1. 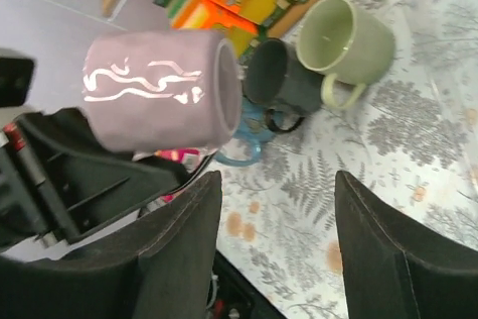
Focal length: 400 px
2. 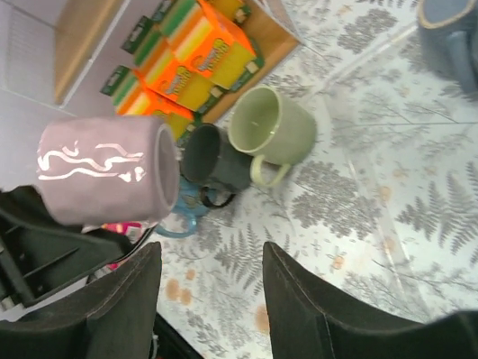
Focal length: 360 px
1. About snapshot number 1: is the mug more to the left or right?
Left
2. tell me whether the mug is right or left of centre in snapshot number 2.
Left
